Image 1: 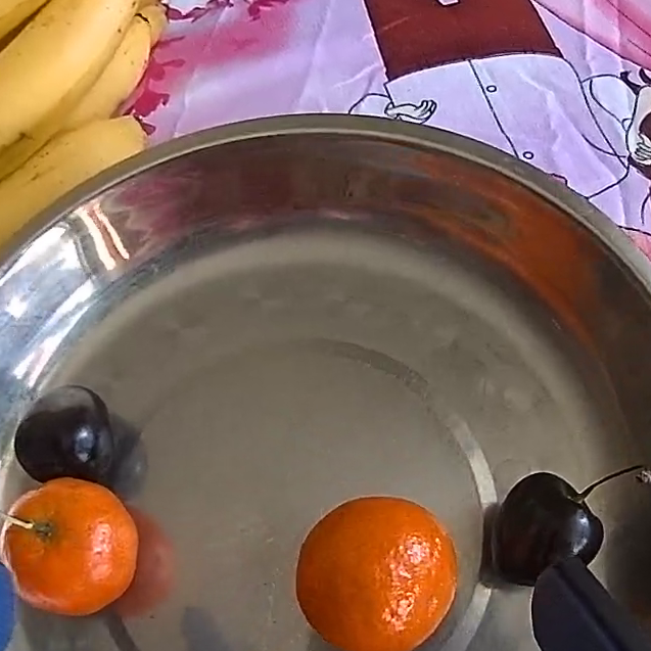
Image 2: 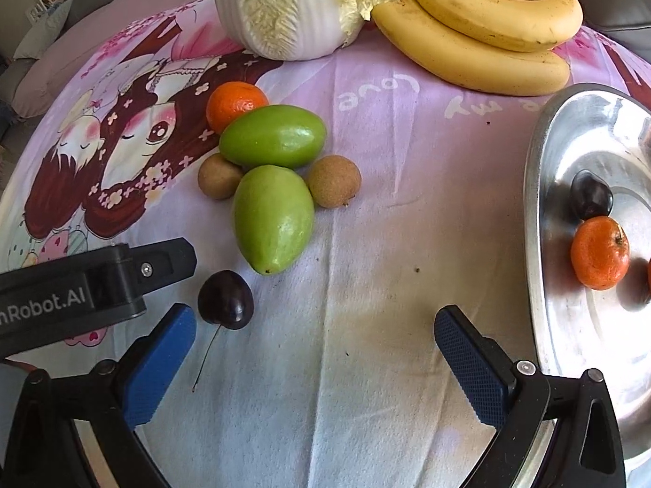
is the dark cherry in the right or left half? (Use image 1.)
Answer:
Right
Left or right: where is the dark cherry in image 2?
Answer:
Left
